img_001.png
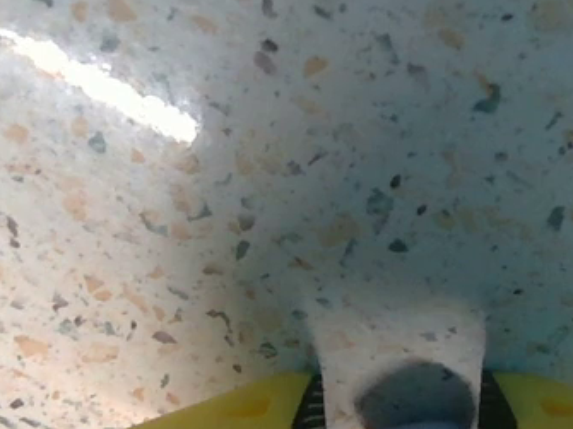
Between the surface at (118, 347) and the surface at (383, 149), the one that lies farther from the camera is the surface at (118, 347).
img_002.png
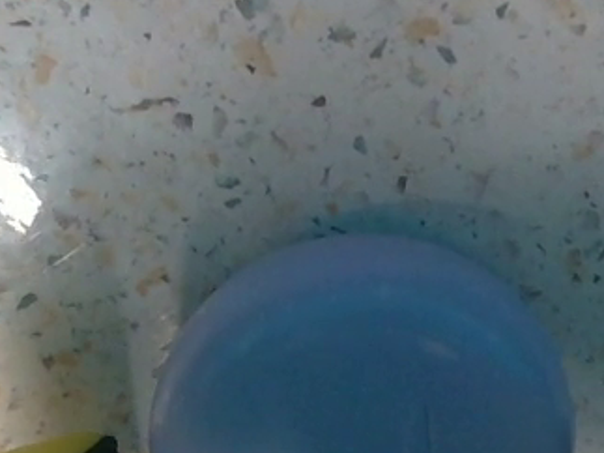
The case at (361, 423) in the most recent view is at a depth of 7.9 cm.
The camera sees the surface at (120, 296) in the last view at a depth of 9.6 cm.
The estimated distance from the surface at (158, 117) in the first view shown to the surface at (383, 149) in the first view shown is 2.5 cm.
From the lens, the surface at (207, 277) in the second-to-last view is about 8.7 cm away.
